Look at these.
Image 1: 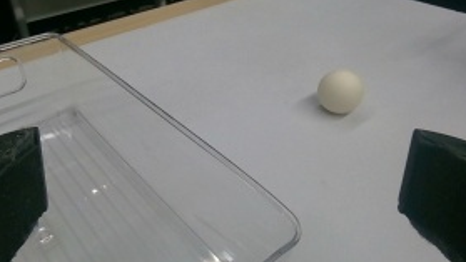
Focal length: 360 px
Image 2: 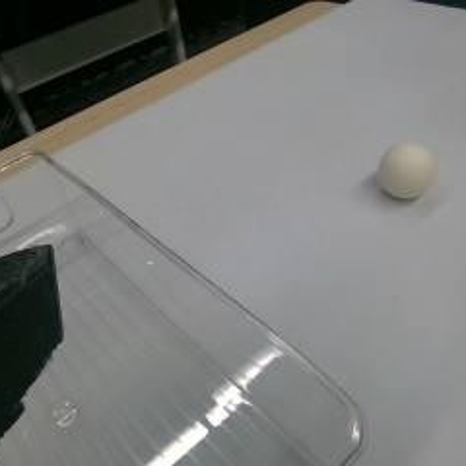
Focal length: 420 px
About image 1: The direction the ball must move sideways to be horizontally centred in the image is left.
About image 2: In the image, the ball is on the right.
